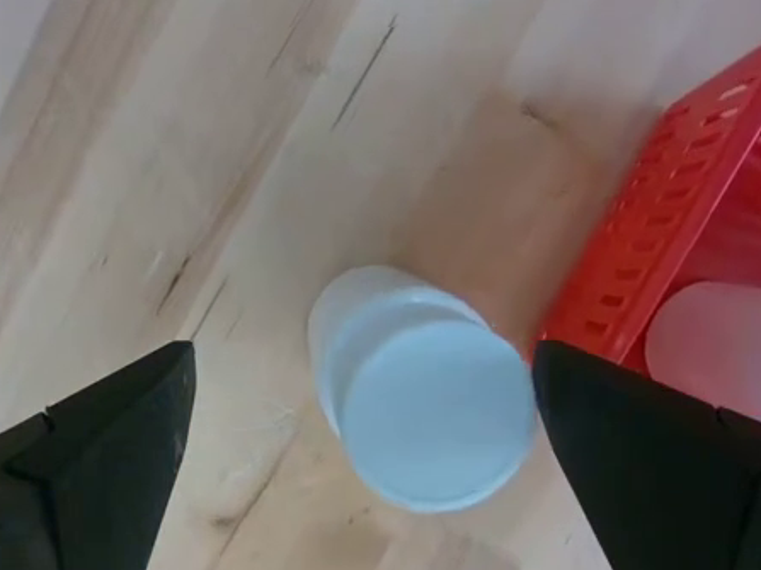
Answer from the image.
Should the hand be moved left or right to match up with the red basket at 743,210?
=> From what I can see, right.
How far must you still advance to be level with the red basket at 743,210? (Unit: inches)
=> Looks like 2.7 inches.
